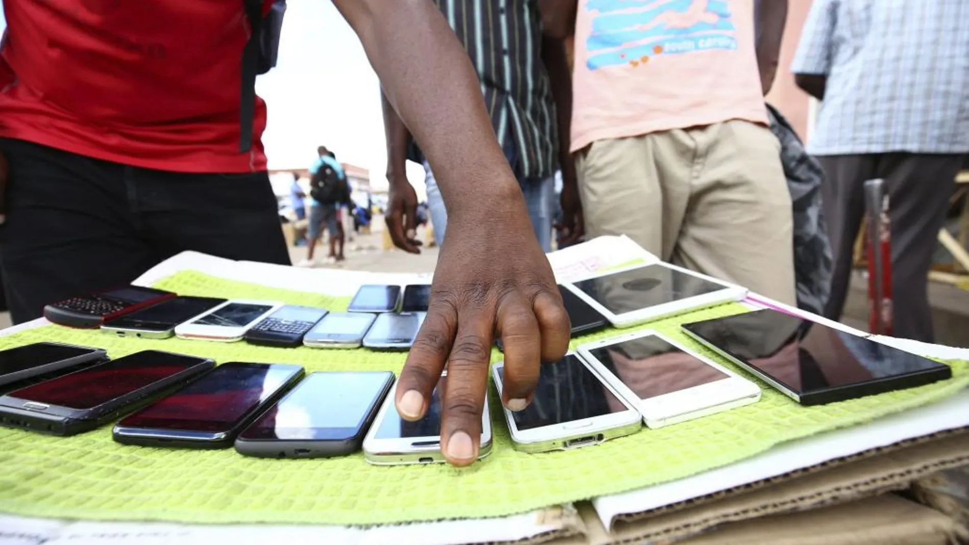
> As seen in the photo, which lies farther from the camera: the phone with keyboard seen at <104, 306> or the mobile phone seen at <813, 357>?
phone with keyboard
